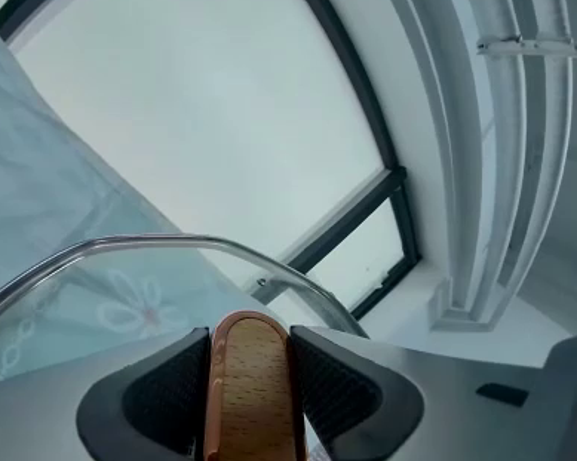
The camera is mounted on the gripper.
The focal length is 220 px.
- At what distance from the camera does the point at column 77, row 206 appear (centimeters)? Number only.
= 23.4
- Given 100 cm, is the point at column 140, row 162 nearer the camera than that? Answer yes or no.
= Yes
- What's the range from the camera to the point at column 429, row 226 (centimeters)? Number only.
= 143.3
